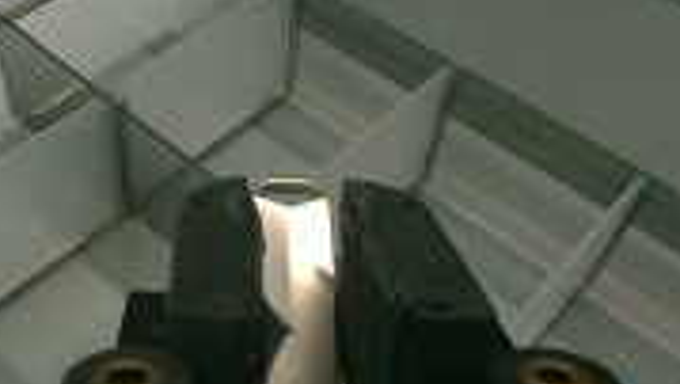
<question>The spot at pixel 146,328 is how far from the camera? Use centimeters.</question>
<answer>~8.2 cm</answer>
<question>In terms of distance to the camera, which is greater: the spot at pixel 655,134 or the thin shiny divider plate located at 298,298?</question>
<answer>The spot at pixel 655,134</answer>
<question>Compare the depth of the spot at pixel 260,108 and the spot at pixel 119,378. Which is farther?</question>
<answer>The spot at pixel 260,108</answer>
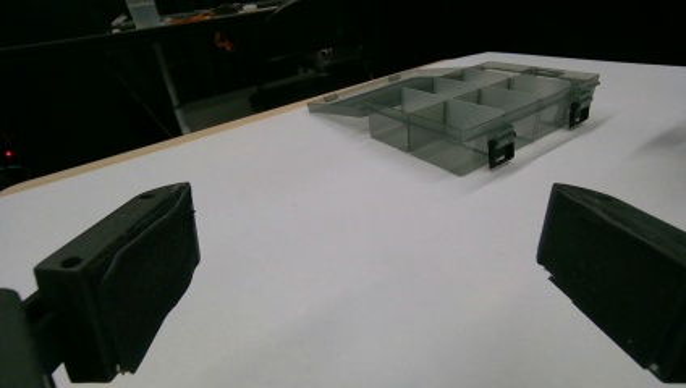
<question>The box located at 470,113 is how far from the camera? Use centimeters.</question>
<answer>~31.7 cm</answer>
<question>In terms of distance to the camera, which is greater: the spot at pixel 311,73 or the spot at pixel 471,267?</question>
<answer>The spot at pixel 311,73</answer>
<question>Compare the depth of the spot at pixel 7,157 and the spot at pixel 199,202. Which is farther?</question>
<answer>The spot at pixel 7,157</answer>
